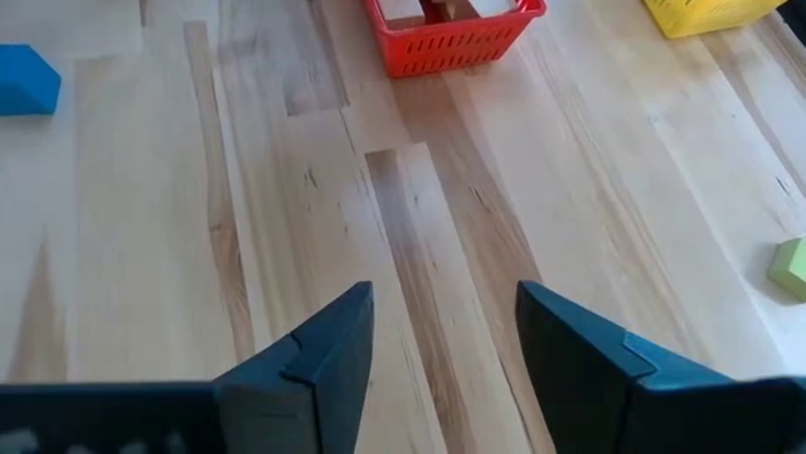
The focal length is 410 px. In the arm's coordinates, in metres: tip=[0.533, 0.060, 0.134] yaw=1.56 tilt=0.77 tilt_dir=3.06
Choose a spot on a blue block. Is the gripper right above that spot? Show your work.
Blue block: pixel (25, 78)
Spot straight below the gripper: (412, 354)
Offset right in the picture ≈ -0.237 m
Offset up in the picture ≈ 0.150 m
Picture right, in the arm's axes = (cos(yaw), sin(yaw)) = (cos(1.56), sin(1.56)) = (0.011, 1.000)
Picture up, in the arm's axes = (-sin(yaw), cos(yaw)) = (-1.000, 0.011)
Move = offset right * picture right + offset up * picture up = -0.237 * (0.011, 1.000) + 0.150 * (-1.000, 0.011) = (-0.153, -0.235) m
Goal = tip + move = (0.533, 0.060) + (-0.153, -0.235) = (0.380, -0.175) m
Length of the move = sqrt((-0.153)^2 + (-0.235)^2) = 0.280 m
Lined up (within 0.02 m)? 0.280 >= 0.02, so no
